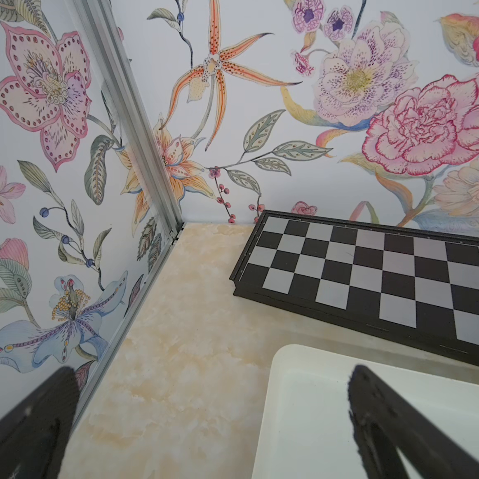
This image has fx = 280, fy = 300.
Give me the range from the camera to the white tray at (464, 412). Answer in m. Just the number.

0.271

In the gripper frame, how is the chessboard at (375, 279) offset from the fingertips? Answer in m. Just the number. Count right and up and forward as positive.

[0.207, -0.131, 0.227]

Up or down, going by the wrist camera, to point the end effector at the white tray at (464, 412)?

down

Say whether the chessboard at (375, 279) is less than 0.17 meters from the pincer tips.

No

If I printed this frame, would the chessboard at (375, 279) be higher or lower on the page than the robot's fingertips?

Higher

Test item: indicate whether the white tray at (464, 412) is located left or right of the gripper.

right

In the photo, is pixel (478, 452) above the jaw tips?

No

